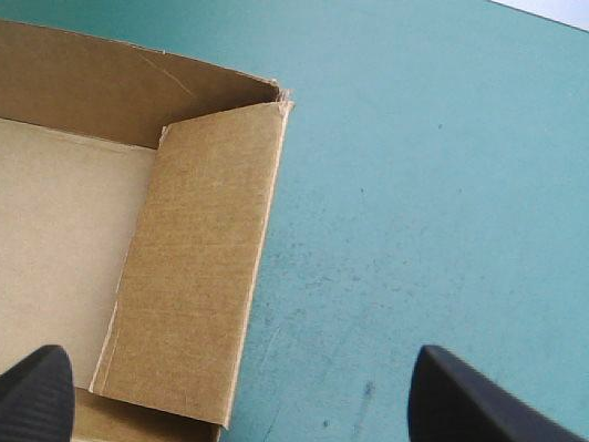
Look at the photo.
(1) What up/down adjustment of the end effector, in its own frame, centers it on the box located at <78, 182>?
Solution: Move 2.5 centimeters down.
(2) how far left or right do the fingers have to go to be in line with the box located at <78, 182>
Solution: Something like 11.2 centimeters left.
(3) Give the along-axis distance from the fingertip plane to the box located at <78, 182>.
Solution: Around 27.3 centimeters to go.
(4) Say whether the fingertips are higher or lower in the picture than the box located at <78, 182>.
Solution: The fingertips are lower in the picture.
